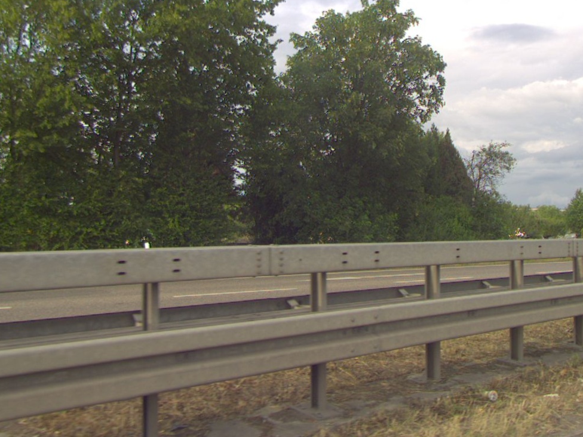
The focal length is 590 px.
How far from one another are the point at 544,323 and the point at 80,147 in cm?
1492

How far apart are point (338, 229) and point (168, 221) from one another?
7.54 m

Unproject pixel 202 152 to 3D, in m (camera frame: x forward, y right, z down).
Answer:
(20.01, -3.07, -2.19)

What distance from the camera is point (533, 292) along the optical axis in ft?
17.7

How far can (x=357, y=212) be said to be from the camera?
2345 cm

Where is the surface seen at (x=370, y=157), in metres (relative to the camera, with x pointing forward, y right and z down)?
(22.66, 2.99, -2.28)

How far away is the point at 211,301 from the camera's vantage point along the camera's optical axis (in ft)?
14.1

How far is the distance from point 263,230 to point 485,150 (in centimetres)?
1144

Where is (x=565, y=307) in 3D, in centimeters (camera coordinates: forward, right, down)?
(582, 264, 82)

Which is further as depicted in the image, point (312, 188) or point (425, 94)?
point (425, 94)

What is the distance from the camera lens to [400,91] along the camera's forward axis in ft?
75.7

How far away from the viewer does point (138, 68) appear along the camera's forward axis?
18.9m

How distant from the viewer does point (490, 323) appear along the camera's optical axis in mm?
5010

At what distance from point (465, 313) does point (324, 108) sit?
70.6ft

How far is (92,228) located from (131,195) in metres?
2.08

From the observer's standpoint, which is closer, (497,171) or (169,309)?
(169,309)

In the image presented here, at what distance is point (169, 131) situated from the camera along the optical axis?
1938cm

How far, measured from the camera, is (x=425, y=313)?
15.1ft

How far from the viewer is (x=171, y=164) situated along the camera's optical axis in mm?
19506

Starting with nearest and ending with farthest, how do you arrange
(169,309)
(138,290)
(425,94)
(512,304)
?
(138,290)
(512,304)
(169,309)
(425,94)

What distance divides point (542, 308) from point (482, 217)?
74.2 ft

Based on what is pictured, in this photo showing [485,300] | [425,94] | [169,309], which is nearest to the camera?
[485,300]

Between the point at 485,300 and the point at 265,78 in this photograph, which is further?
the point at 265,78
